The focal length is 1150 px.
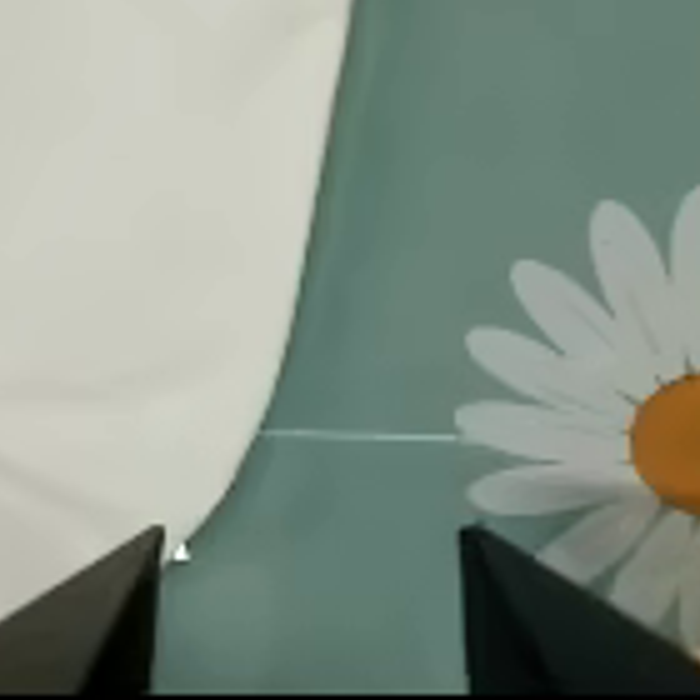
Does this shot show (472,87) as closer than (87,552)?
Yes

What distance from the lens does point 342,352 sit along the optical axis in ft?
0.925

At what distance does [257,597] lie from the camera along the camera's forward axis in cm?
32.6

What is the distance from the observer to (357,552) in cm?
30.8

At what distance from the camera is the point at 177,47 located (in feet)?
0.852

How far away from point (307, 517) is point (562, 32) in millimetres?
143

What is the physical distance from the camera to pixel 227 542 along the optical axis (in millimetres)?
320

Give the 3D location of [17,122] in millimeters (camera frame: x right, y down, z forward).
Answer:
(-82, -57, 281)

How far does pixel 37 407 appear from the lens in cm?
32.0

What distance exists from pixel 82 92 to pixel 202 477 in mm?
106

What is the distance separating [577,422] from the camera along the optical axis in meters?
0.270

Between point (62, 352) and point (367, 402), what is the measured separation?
0.284 feet

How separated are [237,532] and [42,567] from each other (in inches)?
2.70

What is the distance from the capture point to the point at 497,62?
23.9 centimetres

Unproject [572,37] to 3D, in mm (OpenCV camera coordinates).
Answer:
(45, -63, 232)

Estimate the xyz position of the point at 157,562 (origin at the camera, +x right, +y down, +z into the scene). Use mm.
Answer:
(-31, 34, 183)

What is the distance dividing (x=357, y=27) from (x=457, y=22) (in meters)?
0.022

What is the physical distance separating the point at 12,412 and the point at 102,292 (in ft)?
0.177

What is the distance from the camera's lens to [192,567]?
12.94 inches
